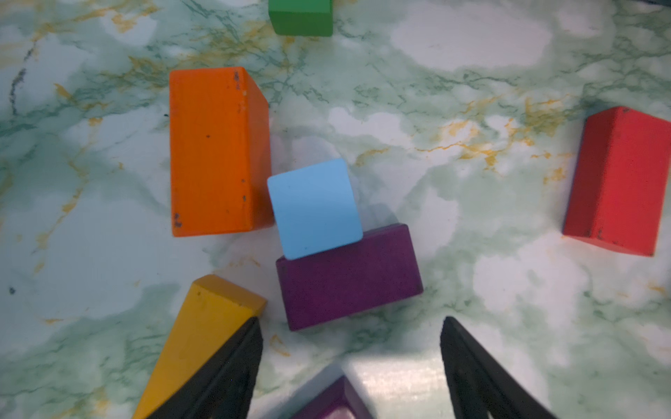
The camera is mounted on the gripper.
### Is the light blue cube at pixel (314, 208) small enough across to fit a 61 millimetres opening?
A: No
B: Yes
B

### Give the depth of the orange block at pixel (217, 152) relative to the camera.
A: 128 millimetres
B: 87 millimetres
B

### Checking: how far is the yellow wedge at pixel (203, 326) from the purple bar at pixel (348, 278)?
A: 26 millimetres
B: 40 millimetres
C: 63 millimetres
C

